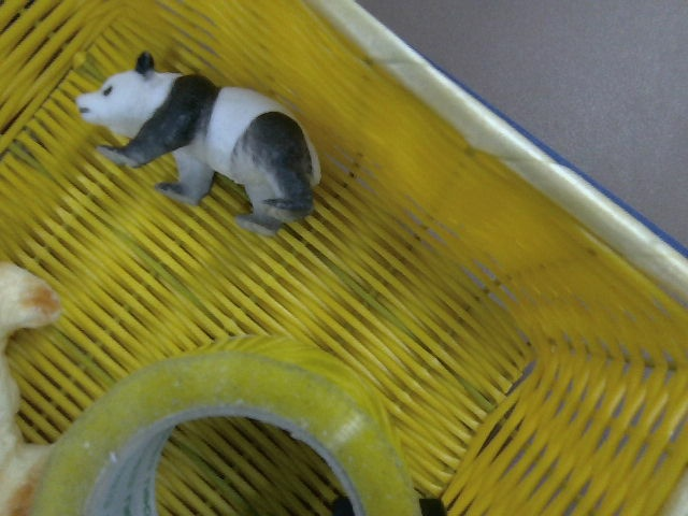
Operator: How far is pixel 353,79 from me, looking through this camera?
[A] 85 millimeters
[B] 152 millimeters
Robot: B
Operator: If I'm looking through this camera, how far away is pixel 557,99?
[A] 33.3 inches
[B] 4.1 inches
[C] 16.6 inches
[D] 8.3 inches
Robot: D
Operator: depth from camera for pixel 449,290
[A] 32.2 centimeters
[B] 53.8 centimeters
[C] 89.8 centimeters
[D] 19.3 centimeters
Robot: D
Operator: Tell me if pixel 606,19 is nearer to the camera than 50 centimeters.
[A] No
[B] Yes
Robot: B
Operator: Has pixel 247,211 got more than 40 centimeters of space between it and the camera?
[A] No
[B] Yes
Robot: A
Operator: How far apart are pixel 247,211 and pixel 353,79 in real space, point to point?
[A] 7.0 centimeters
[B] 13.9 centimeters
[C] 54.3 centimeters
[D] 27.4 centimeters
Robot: A
